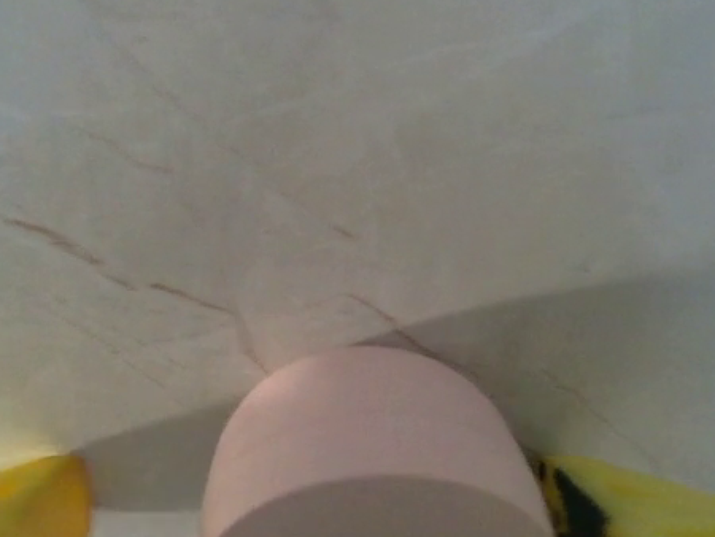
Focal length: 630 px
How long would a straight line from pixel (466, 264) to the pink case @ (386, 507) be in inches? Answer: 1.1
I'd like the distance from the camera to the pink case @ (386, 507). Measure in inches. Answer: 2.5
What is the depth value of pixel (458, 188) in inches? Answer: 2.8
For the log: distance between pixel (153, 118) and pixel (458, 188) in inches? Answer: 1.3
Compute the depth of pixel (466, 264) in camera coordinates. Measure in inches. Answer: 3.0
How far away from the viewer does pixel (259, 46) sit in inches? Answer: 2.4
